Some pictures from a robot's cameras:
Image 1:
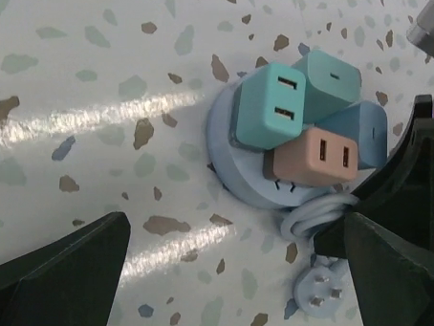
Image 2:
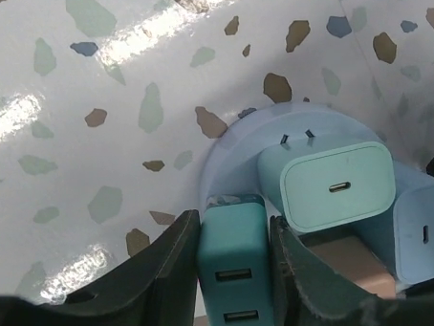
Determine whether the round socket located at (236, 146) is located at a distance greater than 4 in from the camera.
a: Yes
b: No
a

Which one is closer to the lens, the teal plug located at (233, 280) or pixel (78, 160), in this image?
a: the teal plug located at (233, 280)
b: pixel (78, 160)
a

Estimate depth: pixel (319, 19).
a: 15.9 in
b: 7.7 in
b

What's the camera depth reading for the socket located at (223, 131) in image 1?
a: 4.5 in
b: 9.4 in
b

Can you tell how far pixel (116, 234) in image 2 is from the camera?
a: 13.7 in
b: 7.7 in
b

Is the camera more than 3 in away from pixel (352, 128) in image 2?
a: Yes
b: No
a

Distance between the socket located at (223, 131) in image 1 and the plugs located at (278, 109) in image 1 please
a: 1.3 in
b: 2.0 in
b

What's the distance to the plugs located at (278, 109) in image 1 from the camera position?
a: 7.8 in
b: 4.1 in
a

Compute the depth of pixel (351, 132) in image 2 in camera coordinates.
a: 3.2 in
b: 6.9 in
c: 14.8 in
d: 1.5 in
b

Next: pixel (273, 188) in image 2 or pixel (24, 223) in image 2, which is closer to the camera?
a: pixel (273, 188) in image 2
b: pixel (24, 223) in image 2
a

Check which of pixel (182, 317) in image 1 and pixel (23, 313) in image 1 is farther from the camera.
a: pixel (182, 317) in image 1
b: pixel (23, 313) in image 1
a

